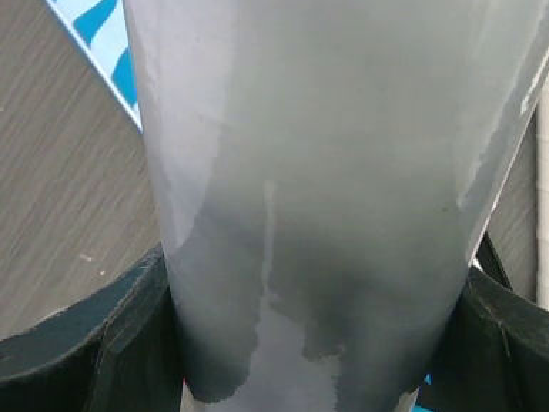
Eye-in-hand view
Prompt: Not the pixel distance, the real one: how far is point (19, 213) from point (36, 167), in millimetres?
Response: approximately 36 mm

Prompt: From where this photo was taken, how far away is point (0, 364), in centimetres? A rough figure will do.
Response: approximately 7 cm

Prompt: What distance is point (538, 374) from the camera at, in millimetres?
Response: approximately 64 mm

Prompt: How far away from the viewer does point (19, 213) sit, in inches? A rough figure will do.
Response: approximately 17 in

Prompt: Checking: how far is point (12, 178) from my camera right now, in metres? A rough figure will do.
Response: approximately 0.43 m

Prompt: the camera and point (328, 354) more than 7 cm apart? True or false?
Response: true

